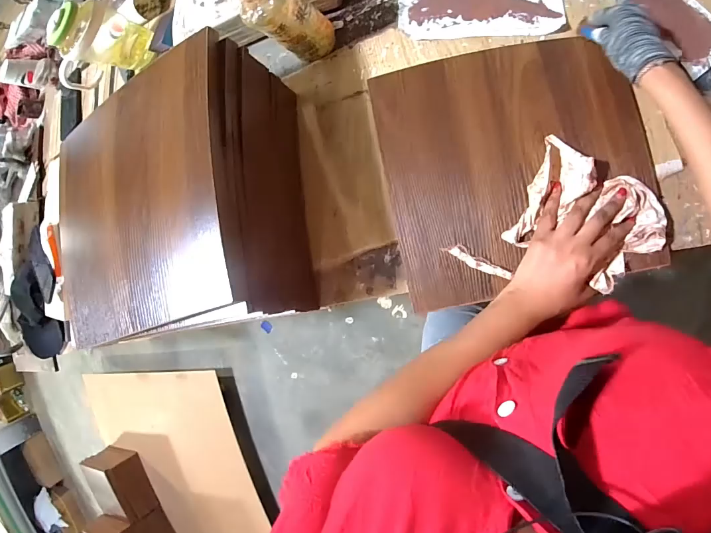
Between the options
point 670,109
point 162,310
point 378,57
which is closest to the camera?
point 670,109

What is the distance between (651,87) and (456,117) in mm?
241

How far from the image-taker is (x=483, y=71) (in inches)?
18.16

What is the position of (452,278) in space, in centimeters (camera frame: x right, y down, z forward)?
(11.7, 1.4, 48.7)

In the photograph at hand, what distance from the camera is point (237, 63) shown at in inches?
16.81

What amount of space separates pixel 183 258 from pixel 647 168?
54.0cm

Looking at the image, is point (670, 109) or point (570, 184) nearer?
point (670, 109)

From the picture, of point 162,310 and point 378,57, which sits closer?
point 162,310

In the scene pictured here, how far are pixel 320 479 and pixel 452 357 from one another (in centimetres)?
18.0

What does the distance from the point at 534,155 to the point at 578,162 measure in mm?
57

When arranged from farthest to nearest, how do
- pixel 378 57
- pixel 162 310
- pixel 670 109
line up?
pixel 378 57, pixel 162 310, pixel 670 109

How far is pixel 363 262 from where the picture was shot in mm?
536

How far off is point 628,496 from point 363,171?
0.474 metres

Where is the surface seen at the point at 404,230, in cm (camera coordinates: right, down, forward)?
(6.1, -4.5, 50.7)

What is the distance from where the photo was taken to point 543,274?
1.342 ft

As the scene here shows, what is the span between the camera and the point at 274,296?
45.4cm

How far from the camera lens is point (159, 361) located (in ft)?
6.701

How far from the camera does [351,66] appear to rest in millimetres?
542

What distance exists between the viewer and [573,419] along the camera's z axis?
0.605 feet

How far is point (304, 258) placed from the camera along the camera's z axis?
54.1 centimetres

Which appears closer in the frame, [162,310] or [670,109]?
[670,109]

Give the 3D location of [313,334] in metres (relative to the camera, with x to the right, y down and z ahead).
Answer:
(-0.169, 0.264, 1.587)

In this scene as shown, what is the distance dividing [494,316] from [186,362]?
73.44 inches
